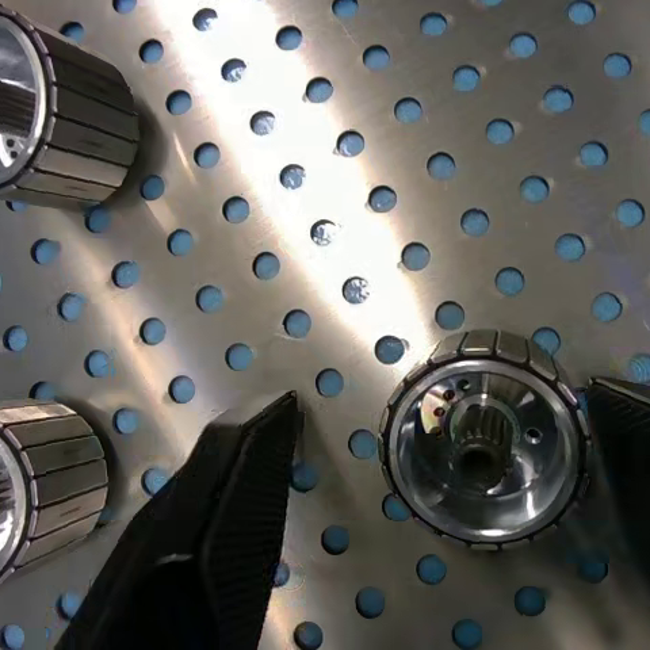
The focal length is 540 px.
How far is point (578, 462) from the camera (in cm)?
9.1
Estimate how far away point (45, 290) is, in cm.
12.4
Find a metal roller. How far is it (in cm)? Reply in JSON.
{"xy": [48, 115], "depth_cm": 10.2}
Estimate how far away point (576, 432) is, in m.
0.090
